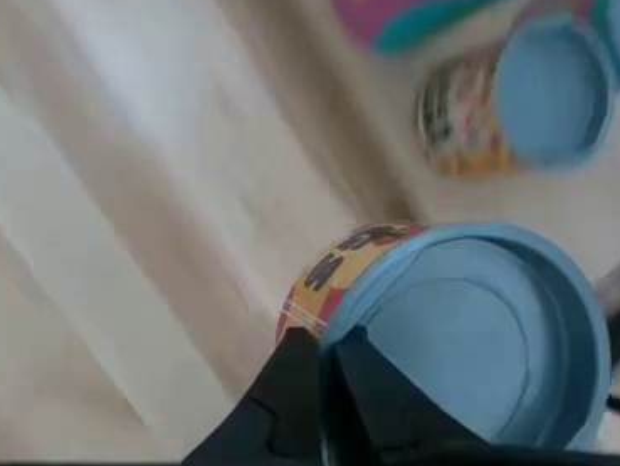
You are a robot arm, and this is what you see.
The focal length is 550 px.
More than 8 centimeters between the camera and the yellow can located at 466,337? Write 1 for yes and 0 for no.
1
